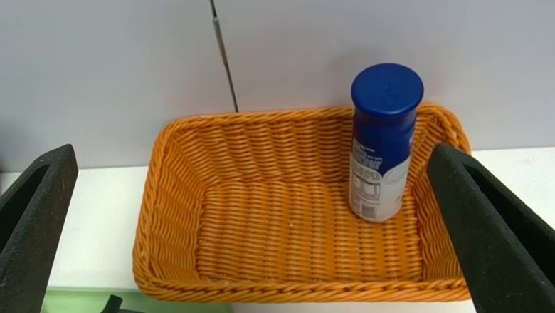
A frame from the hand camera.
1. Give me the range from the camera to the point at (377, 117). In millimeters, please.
341
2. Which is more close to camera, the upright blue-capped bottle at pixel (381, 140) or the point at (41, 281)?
point at (41, 281)
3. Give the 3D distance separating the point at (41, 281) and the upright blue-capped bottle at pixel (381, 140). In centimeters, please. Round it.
30
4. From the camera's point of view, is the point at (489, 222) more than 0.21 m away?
No.
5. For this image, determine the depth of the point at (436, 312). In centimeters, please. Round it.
44
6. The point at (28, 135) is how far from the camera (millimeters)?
516
